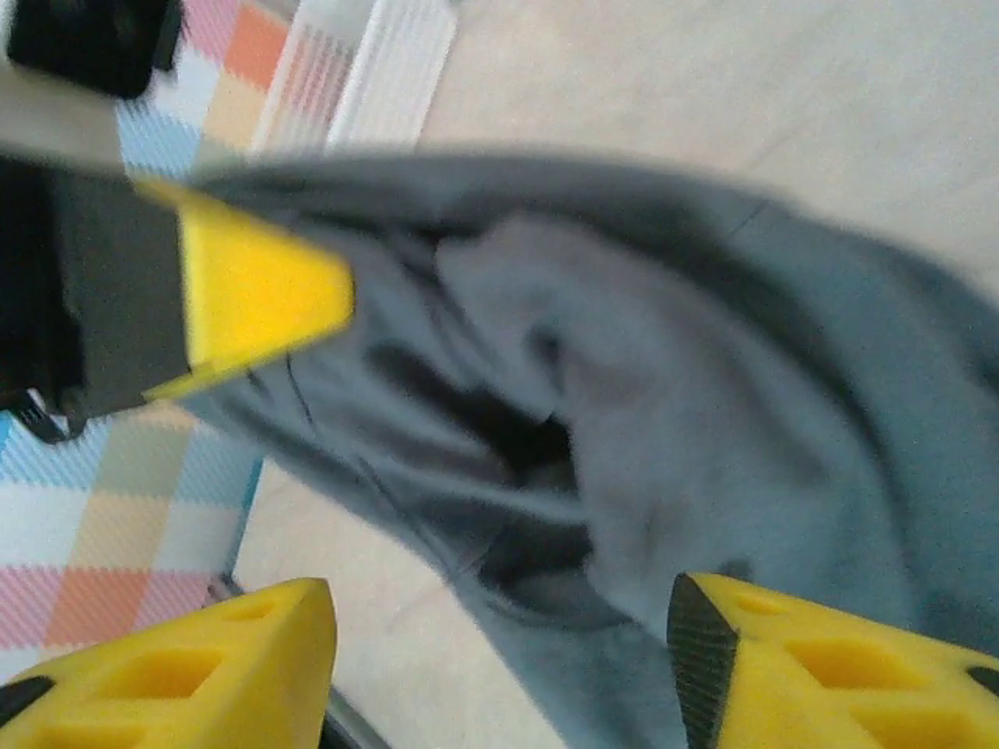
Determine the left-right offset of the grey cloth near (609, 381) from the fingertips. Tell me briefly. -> From here, 3.0 cm right.
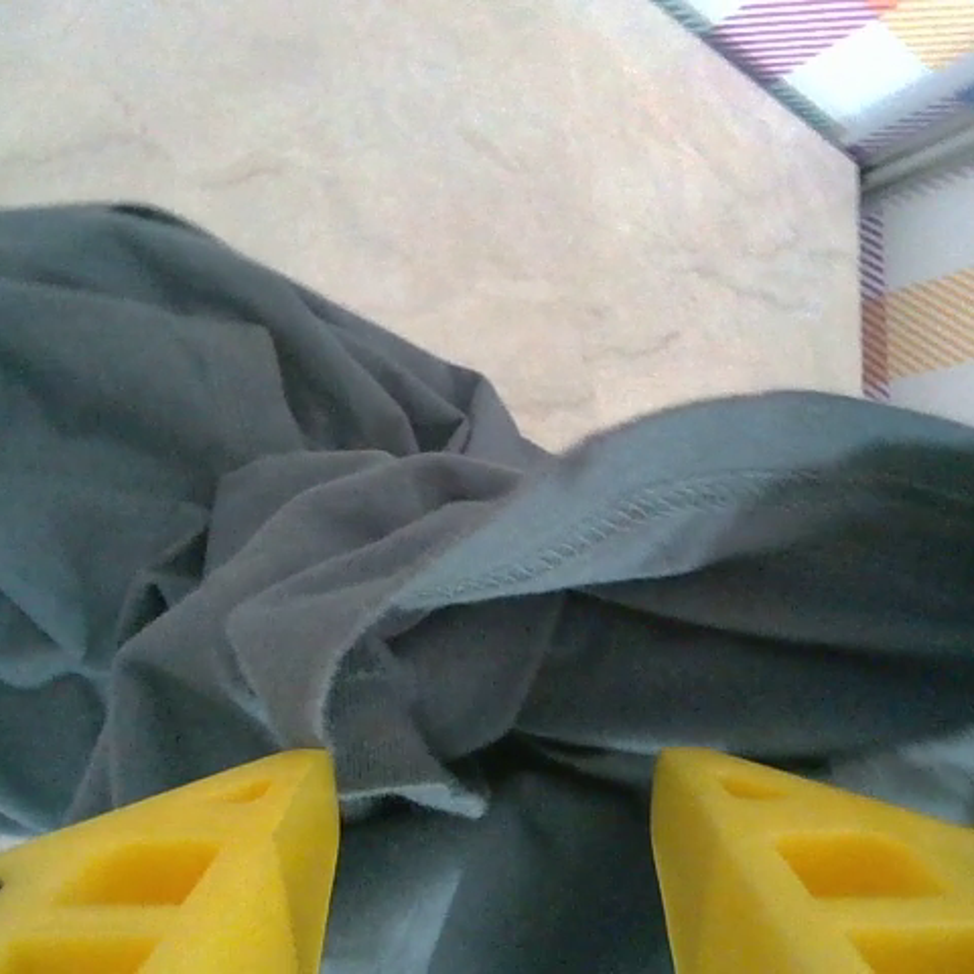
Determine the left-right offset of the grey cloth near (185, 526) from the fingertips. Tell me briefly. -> From here, 10.7 cm left.
